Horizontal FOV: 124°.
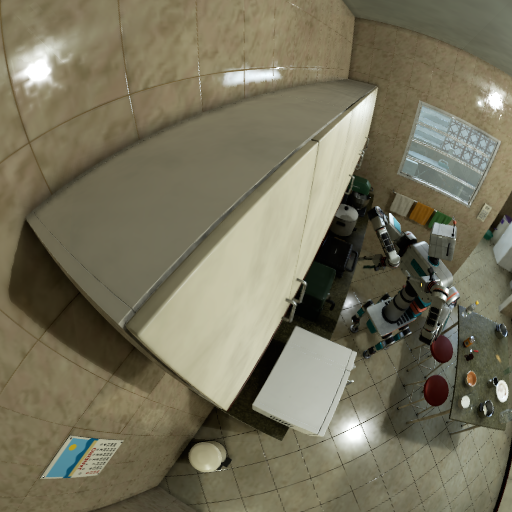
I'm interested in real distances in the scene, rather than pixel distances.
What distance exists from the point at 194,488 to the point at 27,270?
221.2 centimetres

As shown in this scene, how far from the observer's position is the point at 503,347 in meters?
1.27

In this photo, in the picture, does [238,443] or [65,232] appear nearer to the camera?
[65,232]

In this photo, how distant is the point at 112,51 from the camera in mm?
239

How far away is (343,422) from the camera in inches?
66.93

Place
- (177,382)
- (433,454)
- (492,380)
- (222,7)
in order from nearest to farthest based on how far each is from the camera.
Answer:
(222,7), (177,382), (492,380), (433,454)

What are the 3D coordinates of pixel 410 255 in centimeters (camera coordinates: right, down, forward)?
(108.6, -0.4, 142.2)

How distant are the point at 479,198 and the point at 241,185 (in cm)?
297.7

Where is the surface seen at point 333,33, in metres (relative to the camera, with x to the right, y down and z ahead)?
(0.513, -1.473, 1.014)

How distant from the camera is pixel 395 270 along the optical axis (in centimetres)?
290.0

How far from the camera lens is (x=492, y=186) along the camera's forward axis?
1570mm

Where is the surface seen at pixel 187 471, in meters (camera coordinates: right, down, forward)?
(-0.593, 1.864, 1.386)

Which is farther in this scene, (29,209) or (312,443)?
(312,443)

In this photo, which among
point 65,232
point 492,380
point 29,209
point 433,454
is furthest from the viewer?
point 433,454

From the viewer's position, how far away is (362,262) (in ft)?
9.83

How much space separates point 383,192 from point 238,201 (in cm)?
277.5

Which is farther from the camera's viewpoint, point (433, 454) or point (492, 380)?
point (433, 454)

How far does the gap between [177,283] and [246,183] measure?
0.15 meters

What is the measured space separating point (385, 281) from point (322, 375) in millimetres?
2274

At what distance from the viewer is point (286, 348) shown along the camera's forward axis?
108.9 centimetres

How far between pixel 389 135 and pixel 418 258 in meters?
1.45

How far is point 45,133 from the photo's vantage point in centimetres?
22.1

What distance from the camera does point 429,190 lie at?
209.8cm
